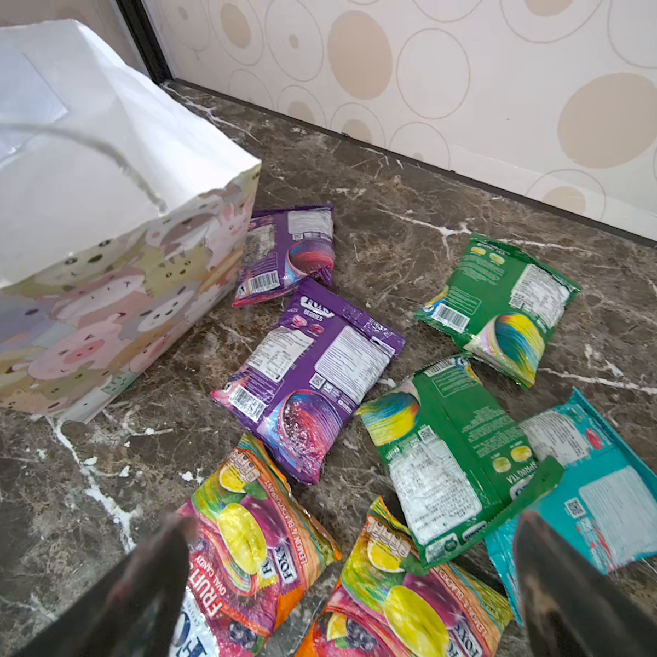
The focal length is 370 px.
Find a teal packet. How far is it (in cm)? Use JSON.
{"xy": [612, 509], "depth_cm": 29.4}
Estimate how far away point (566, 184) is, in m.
0.506
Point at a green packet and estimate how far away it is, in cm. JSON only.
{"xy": [502, 299], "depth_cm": 39.7}
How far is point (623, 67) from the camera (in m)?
0.390
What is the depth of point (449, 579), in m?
0.286
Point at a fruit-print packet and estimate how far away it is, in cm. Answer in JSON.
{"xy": [291, 236], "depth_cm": 43.8}
